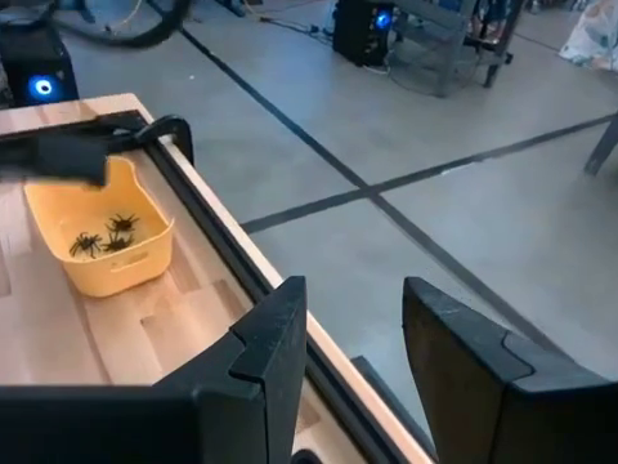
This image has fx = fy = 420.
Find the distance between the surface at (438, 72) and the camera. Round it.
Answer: 126 in
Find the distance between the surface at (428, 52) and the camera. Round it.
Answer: 128 in
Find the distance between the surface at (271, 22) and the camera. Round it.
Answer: 158 in
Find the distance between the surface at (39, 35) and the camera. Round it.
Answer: 71 in
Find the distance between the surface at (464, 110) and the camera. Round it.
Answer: 113 in
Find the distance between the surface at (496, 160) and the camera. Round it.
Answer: 94 in
